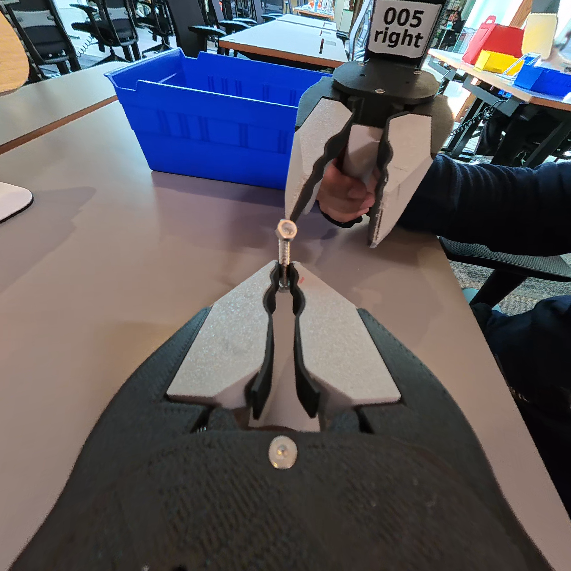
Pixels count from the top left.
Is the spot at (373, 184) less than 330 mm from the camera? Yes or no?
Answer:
Yes
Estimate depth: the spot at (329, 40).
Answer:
2050 mm
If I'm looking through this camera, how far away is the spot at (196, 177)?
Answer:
336 mm
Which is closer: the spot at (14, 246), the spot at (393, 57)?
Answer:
The spot at (393, 57)
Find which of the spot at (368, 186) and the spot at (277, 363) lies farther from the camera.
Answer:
The spot at (368, 186)
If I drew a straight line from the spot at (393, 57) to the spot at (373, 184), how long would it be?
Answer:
86 mm
